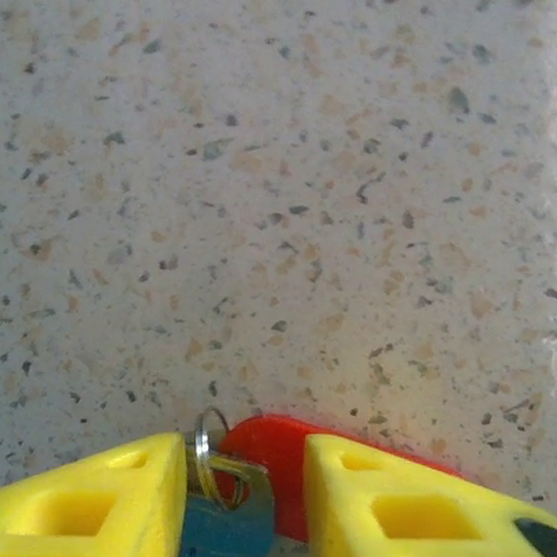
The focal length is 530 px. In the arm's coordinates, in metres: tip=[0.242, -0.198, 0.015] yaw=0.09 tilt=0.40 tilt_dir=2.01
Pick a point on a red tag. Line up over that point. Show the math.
Red tag: at (281, 456)
Spot straight below the gripper: (246, 452)
Gap right in the image: about 0.006 m
Gap up in the image: about -0.001 m
Image right, in the arm's axes = (cos(yaw), sin(yaw)) = (cos(0.09), sin(0.09)) = (0.996, 0.090)
Image up, in the arm's axes = (-sin(yaw), cos(yaw)) = (-0.090, 0.996)
Move = gap right * image right + gap up * image up = 0.006 * (0.996, 0.090) + (-0.001) * (-0.090, 0.996) = (0.006, 0.000) m
Target = tip + move = (0.242, -0.198) + (0.006, 0.000) = (0.248, -0.198) m
Length of the move = sqrt(0.006^2 + 0.000^2) = 0.006 m
Already lined up (within 0.02 m)? 0.006 < 0.02, so yes
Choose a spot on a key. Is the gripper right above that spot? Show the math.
Key: at (234, 530)
Spot straight below the gripper: (246, 452)
Gap right in the image: about -0.002 m
Gap up in the image: about -0.015 m
Image right, in the arm's axes = (cos(yaw), sin(yaw)) = (cos(0.09), sin(0.09)) = (0.996, 0.090)
Image up, in the arm's axes = (-sin(yaw), cos(yaw)) = (-0.090, 0.996)
Move = gap right * image right + gap up * image up = -0.002 * (0.996, 0.090) + (-0.015) * (-0.090, 0.996) = (-0.001, -0.015) m
Target = tip + move = (0.242, -0.198) + (-0.001, -0.015) = (0.241, -0.213) m
Length of the move = sqrt((-0.001)^2 + (-0.015)^2) = 0.015 m
Lined up (within 0.02 m)? 0.015 < 0.02, so yes
